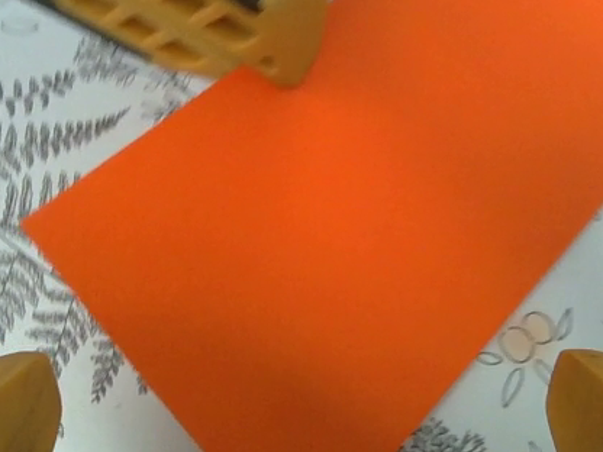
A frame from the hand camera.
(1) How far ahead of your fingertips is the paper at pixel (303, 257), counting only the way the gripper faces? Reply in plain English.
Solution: Approximately 2.1 in.
